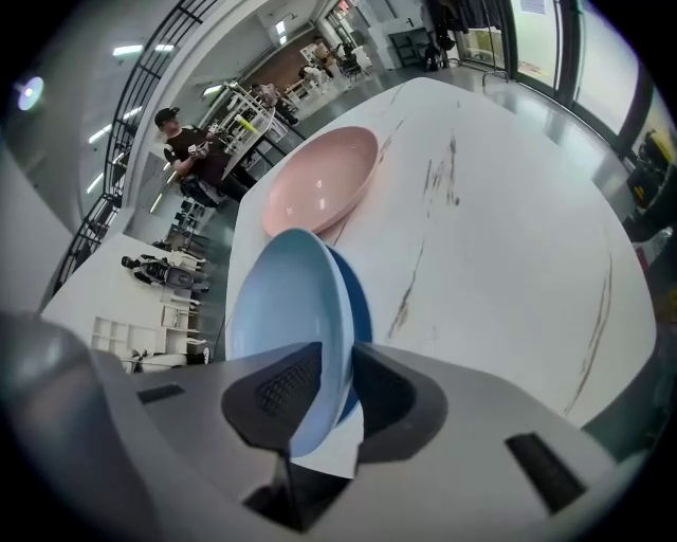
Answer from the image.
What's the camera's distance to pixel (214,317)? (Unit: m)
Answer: About 2.1 m
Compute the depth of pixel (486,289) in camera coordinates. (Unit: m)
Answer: About 0.1 m
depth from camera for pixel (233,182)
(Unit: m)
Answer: About 1.3 m
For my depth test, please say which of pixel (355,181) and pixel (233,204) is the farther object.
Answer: Pixel (233,204)
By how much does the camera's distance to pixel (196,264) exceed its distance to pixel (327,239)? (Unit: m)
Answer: About 2.8 m
